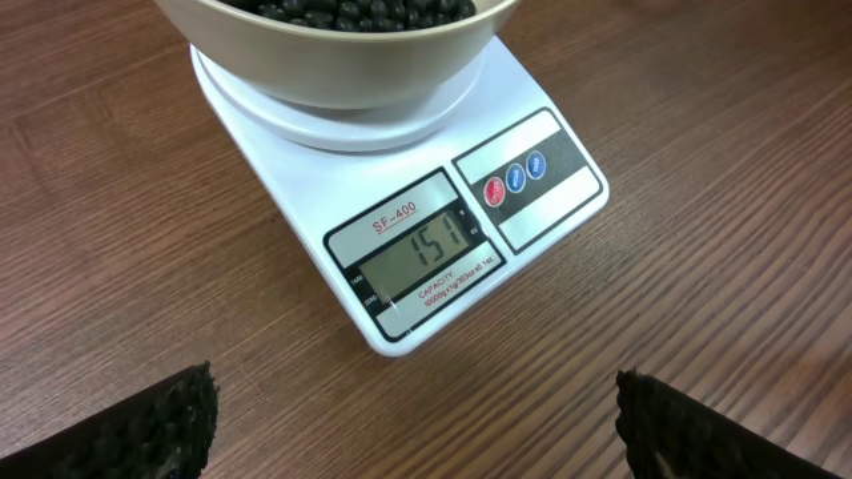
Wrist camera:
Prompt: In three-dimensional space, how far apart are the bowl seen at <324, 68> and the display seen at <433, 244>?
(1) 4.9 centimeters
(2) 9.1 centimeters
(3) 17.1 centimeters
(4) 31.9 centimeters
Response: (2)

Prompt: Can you tell whether the display is broader than 4.9 centimeters?
(1) No
(2) Yes
Response: (1)

Prompt: How long is the display physically?
(1) 3.4 centimeters
(2) 4.9 centimeters
Response: (2)

